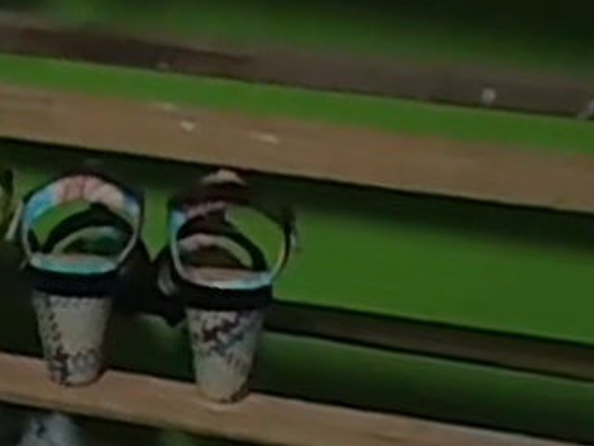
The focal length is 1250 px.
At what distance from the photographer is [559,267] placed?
1.112 m

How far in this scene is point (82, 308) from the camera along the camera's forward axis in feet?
2.612

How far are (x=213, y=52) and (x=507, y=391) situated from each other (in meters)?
0.364

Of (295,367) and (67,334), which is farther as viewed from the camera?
(295,367)

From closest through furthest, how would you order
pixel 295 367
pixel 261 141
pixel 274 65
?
pixel 261 141, pixel 274 65, pixel 295 367

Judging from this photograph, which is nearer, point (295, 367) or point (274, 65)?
point (274, 65)

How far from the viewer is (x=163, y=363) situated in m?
1.022

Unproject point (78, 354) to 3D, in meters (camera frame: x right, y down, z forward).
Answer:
(-0.145, 0.087, 0.817)

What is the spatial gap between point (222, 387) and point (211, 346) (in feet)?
0.120

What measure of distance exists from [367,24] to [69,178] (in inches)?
12.27

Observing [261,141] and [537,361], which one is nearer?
[261,141]

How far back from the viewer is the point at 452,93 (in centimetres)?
91.0

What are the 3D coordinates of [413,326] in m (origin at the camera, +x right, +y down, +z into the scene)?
(0.092, 0.083, 1.004)

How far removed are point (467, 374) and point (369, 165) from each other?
11.61 inches

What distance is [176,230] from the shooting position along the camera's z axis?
84.5cm

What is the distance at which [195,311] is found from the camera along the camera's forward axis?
80.4 centimetres

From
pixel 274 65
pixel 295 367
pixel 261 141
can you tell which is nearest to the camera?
pixel 261 141

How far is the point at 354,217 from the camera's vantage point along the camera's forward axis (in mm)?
1017

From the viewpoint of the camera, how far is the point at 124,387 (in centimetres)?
83.1

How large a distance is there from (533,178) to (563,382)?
28.9cm

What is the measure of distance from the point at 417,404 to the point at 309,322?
0.123 m

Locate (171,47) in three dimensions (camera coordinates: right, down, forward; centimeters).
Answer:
(-9.0, -12.5, 89.2)

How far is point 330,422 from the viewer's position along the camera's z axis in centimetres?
84.0
